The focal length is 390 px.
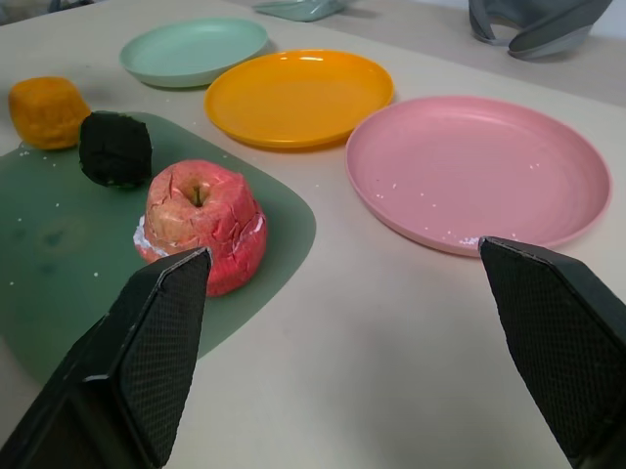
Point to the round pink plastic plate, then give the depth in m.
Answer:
(480, 170), 0.316 m

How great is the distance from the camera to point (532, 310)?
3.11 inches

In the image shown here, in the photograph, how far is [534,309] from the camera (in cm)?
7.8

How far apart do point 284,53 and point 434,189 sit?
28.7 centimetres

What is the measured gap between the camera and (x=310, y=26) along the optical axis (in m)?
0.591

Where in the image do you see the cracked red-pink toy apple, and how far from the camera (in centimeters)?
(201, 234), 20.2 centimeters

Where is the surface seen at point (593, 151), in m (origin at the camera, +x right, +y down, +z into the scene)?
(0.217, -0.063, 0.292)

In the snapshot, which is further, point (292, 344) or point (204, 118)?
point (204, 118)

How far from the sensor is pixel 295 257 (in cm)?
26.6

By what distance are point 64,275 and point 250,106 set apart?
0.821 ft

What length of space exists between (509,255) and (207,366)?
0.178 metres

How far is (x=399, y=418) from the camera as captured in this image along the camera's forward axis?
19.1 cm

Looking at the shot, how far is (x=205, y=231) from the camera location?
203mm

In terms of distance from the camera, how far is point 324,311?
0.237 m

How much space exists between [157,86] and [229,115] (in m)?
0.138

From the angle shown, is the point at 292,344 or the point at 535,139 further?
the point at 535,139

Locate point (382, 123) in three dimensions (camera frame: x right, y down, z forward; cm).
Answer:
(6.9, -10.4, 36.2)

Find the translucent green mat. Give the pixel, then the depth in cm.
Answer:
(59,263), 27.2 cm

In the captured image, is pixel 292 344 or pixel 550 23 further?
pixel 550 23

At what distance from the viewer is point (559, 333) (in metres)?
0.070
